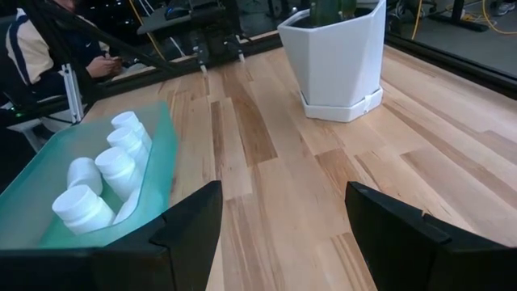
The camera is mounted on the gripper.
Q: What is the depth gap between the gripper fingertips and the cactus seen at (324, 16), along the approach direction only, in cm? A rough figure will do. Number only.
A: 28
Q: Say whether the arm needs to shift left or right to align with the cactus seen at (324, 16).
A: right
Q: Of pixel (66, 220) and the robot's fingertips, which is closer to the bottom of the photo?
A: pixel (66, 220)
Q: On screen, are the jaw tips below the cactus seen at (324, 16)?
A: yes
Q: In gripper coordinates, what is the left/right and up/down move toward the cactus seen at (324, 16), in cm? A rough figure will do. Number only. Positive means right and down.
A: [7, -9]
